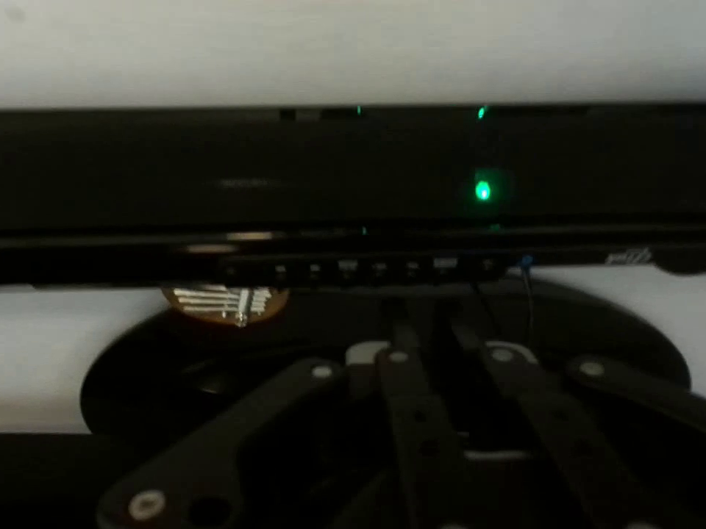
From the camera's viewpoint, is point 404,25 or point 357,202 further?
point 404,25

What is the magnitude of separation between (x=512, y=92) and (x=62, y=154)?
20.2 cm

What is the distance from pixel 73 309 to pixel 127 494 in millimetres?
253

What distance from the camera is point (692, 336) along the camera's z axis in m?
0.36

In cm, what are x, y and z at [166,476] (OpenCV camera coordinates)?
(-3.1, 3.5, 8.8)

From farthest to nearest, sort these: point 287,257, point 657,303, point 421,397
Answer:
point 657,303
point 287,257
point 421,397

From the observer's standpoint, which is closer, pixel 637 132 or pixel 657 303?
pixel 637 132

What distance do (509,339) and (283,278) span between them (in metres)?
0.18

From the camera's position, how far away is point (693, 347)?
368 millimetres

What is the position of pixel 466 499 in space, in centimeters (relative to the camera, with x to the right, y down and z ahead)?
(1.6, 3.4, 7.8)

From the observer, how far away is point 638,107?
0.25 m

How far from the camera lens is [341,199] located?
21.1cm

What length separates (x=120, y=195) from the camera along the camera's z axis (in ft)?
0.67

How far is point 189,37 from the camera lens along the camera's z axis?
9.21 inches

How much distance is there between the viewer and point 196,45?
236 millimetres

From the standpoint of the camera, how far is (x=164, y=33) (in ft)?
0.76

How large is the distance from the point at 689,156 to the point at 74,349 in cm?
33.4

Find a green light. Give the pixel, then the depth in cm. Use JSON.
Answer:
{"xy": [482, 190], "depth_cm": 21.8}
